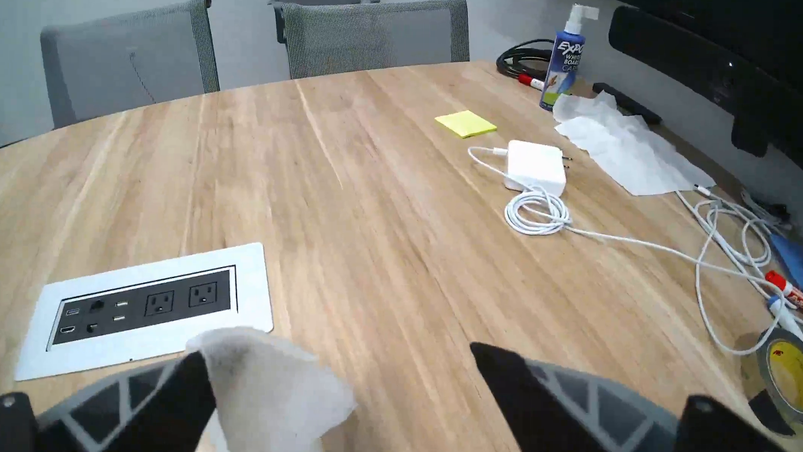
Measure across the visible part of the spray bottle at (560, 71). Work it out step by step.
Real span ≈ 18.9 cm
Edge pixels: (547, 110), (584, 6)
Span in pixels = sqrt((584 - 547)^2 + (110 - 6)^2) = 110 px
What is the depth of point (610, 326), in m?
0.32
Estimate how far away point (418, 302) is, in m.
0.34
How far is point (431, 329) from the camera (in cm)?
32.2
